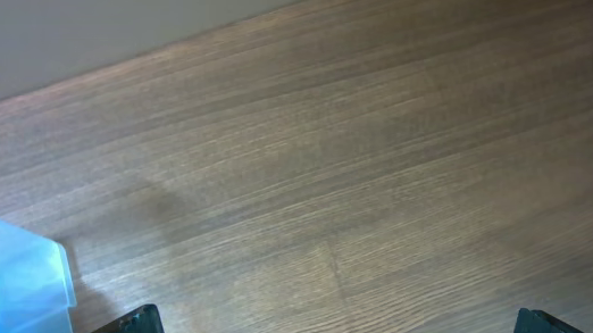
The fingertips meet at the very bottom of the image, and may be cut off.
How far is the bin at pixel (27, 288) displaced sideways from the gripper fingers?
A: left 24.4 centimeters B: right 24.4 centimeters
A
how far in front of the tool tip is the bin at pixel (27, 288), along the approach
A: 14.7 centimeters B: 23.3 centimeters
A
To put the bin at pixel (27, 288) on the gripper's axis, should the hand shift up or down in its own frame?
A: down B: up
A
